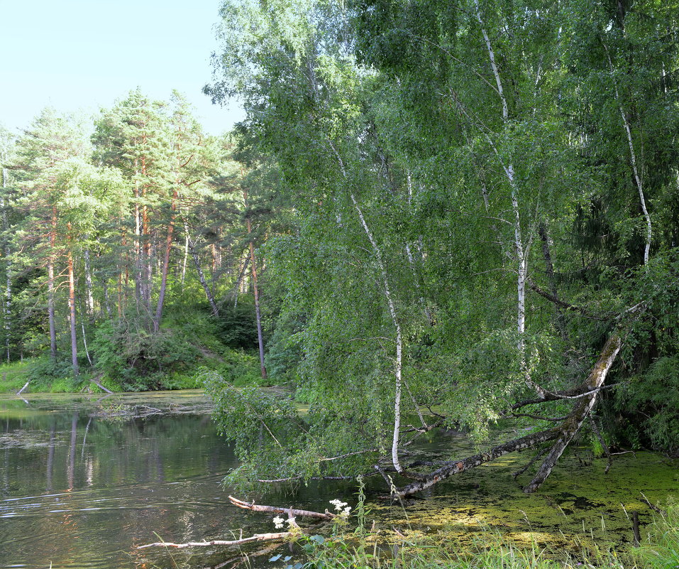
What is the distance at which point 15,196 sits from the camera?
36.8 m

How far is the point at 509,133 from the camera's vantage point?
23.8 ft

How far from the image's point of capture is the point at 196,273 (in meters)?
35.9

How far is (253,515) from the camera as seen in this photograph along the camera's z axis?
24.2 ft

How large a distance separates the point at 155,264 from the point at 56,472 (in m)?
23.3

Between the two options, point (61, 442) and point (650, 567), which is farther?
point (61, 442)

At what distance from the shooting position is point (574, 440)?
996cm

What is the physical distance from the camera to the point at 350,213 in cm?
816

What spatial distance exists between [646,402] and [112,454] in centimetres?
1051

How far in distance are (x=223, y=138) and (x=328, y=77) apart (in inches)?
955

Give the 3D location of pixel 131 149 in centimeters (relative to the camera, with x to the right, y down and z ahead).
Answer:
(-1103, -715, 2942)

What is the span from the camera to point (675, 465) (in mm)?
8398

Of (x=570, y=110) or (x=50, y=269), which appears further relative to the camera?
(x=50, y=269)

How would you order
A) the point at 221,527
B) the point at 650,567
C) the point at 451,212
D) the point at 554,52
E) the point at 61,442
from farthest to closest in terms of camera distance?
1. the point at 61,442
2. the point at 554,52
3. the point at 451,212
4. the point at 221,527
5. the point at 650,567

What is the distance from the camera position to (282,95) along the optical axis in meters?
8.30

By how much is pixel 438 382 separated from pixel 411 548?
9.84 ft

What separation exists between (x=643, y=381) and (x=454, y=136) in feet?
16.2

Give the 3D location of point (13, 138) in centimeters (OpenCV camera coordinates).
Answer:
(-2638, -1184, 4491)

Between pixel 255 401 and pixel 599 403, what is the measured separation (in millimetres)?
5810

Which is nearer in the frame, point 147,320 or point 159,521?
point 159,521

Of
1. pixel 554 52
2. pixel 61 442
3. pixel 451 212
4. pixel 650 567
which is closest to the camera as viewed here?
pixel 650 567

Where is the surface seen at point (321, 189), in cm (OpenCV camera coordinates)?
(-27, -147, 855)

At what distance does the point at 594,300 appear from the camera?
27.2 feet
